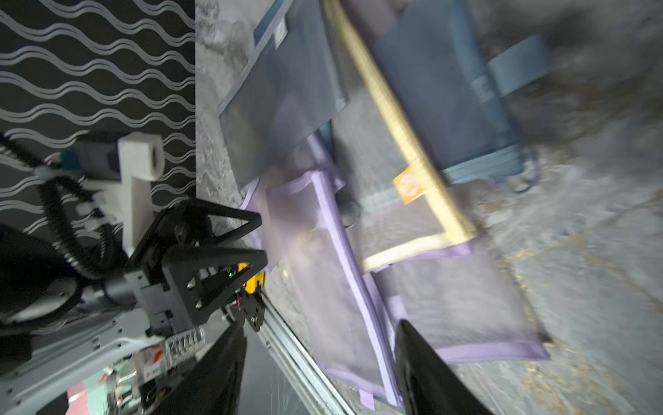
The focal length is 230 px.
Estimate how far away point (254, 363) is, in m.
0.484
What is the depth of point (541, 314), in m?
0.153
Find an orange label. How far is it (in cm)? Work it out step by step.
Pixel: (406, 182)
Opposite edges: (401, 173), (415, 198)
Size in pixels = √((415 - 401)² + (198 - 173)²) = 29 px
Actual size ≈ 2.2 cm
Depth = focal length · actual size / size in pixels = 230 · 2.2 / 29 = 17.4 cm
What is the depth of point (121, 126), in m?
0.503
